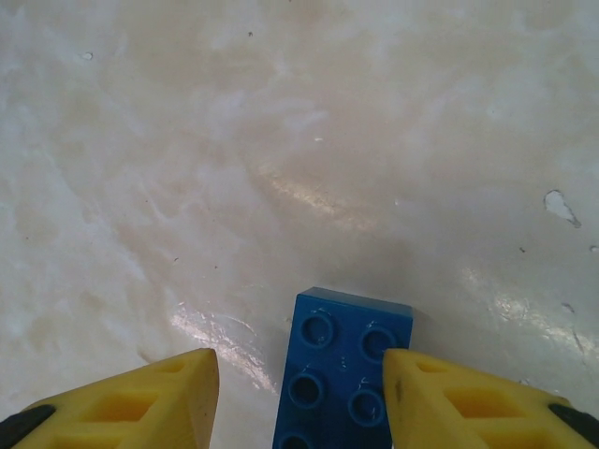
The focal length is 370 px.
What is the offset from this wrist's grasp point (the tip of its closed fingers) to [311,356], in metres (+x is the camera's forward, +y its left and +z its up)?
(0.008, -0.003, 0.000)

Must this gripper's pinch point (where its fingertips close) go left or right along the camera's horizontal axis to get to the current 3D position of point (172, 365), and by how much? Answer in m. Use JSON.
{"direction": "left", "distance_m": 0.028}

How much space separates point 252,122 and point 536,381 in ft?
0.39

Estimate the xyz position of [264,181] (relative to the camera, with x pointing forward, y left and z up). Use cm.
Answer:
(12.7, 1.2, 1.6)

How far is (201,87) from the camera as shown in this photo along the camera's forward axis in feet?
0.45

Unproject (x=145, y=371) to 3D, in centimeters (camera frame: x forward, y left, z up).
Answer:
(7.6, 3.2, -3.0)

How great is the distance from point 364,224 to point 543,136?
0.06 m

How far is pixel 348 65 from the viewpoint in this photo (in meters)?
0.12

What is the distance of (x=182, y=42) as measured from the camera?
0.14m

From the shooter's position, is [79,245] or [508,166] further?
[79,245]

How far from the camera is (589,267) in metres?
0.10

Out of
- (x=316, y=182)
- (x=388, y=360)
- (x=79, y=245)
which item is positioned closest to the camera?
(x=388, y=360)

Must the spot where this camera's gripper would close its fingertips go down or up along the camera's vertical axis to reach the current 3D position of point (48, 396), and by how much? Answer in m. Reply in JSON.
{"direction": "down", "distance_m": 0.032}

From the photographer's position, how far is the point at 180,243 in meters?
0.13

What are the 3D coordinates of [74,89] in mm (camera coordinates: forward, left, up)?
(151, 94, 58)

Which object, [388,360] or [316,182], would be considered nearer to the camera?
[388,360]

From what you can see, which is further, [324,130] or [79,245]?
[79,245]

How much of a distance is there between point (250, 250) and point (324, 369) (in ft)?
0.16

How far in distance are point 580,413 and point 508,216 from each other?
0.06 metres

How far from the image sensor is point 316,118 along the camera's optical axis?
0.12m

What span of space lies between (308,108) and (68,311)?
0.12 m

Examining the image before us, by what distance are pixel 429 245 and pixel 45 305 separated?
151mm

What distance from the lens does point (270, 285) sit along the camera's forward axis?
0.409ft

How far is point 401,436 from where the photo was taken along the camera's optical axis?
80 mm

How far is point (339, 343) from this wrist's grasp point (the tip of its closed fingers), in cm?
1.2

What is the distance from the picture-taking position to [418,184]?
113 mm

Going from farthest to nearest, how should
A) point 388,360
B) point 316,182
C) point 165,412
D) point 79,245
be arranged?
point 79,245 → point 316,182 → point 388,360 → point 165,412
